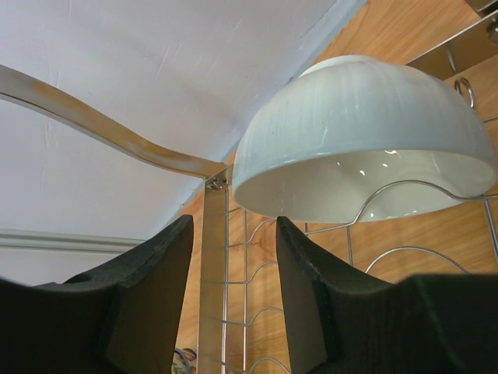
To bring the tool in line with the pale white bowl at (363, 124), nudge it right.
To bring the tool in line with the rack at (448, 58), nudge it right.
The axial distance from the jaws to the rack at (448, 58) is 65 mm.
